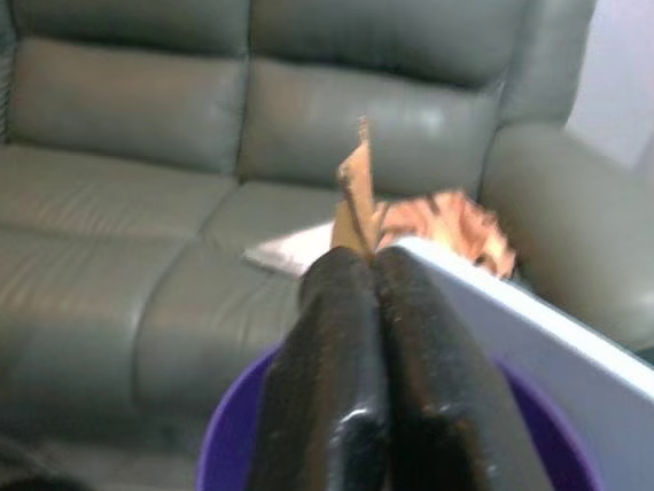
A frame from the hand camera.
camera to the point at (392, 252) distance pls
Report lengths in inches. A rough figure will do.
Close to 4 inches.
how far apart the point at (429, 210) and the point at (488, 269)
Report lengths in inches. A rough figure will do.
Just about 6 inches.
Give the depth of the point at (205, 86) relative to the camera. Report lengths in inches. A rough figure will do.
About 38 inches.
